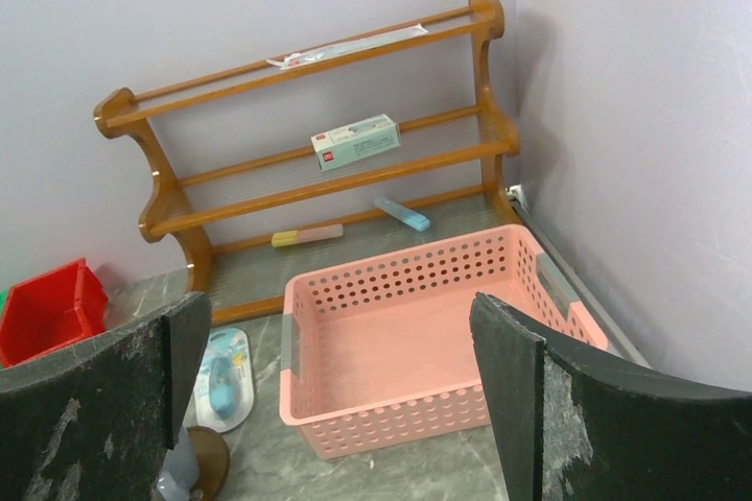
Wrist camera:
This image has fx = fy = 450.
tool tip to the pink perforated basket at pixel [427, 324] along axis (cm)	20.5
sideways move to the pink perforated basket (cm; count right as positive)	9.2
